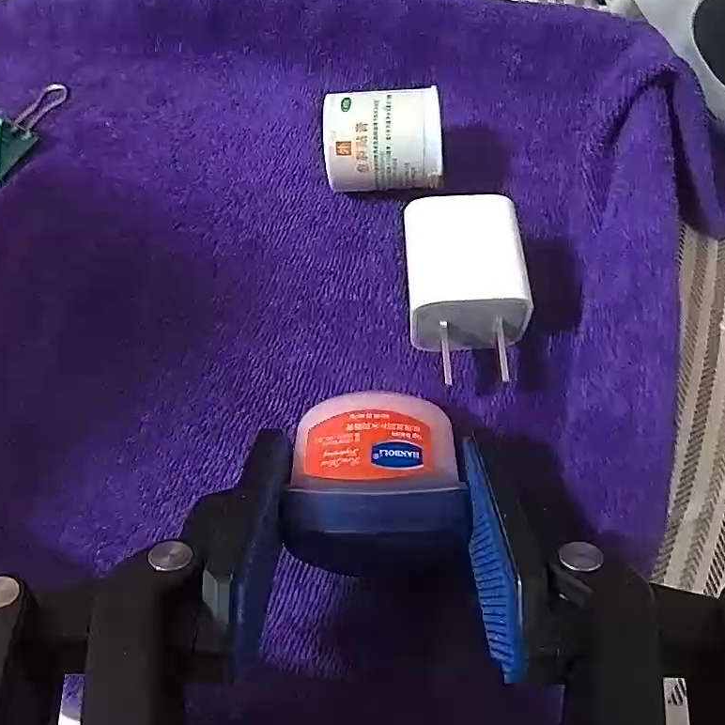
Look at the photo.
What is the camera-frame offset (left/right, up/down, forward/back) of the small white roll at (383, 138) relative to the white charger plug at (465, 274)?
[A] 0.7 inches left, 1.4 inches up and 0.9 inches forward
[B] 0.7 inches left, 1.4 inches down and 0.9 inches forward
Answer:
A
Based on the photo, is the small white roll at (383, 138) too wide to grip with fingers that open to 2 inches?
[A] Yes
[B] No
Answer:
B
